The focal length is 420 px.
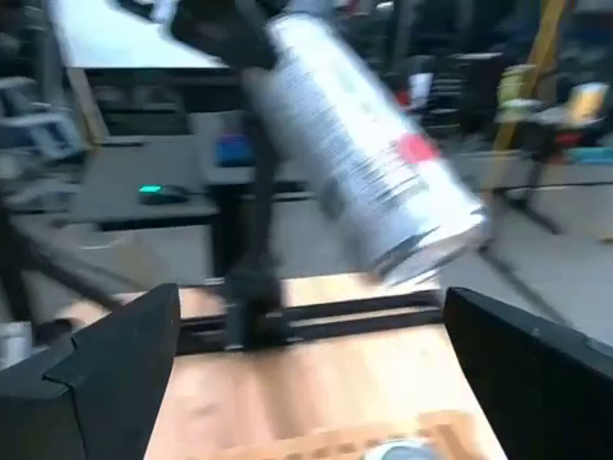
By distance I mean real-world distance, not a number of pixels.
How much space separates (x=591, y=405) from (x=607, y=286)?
2.98m

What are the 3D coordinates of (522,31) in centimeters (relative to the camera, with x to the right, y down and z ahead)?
(183.5, -168.9, 359.0)

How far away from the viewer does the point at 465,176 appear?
364.1 centimetres

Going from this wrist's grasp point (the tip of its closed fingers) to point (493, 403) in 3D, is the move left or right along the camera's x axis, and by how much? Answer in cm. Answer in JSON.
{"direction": "right", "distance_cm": 3.5}

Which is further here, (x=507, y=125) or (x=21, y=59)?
(x=21, y=59)

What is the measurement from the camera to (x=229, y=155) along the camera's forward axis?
109.1 centimetres

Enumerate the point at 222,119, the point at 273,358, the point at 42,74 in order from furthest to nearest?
1. the point at 42,74
2. the point at 222,119
3. the point at 273,358

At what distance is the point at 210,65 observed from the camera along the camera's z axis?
2.88m

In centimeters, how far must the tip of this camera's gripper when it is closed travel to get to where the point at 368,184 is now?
8.0

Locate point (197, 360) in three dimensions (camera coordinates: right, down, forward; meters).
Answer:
(-0.184, 0.220, 0.686)

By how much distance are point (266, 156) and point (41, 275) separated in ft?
1.20

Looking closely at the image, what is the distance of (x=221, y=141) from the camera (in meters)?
1.18

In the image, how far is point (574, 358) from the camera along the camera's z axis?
70mm

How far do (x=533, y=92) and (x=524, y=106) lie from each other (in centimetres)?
23.1

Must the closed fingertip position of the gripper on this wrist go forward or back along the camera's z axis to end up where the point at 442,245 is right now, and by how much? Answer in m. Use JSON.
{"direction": "forward", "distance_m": 0.064}

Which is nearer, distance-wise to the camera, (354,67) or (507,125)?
(354,67)

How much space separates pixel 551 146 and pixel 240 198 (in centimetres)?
285.8

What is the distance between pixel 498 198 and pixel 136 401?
3723 mm

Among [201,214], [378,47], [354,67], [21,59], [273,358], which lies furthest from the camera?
[378,47]

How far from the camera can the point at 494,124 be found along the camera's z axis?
93.81 inches

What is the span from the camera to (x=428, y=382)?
68.8cm

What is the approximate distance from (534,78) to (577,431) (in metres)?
2.98

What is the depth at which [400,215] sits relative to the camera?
173 mm

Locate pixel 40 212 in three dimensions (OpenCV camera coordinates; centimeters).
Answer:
(-179.9, -11.6, 267.9)

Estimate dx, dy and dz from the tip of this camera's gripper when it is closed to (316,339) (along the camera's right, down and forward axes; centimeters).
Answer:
(1.2, 17.9, 64.3)

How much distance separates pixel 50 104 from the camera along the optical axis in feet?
8.00

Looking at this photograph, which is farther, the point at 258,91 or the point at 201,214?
the point at 201,214
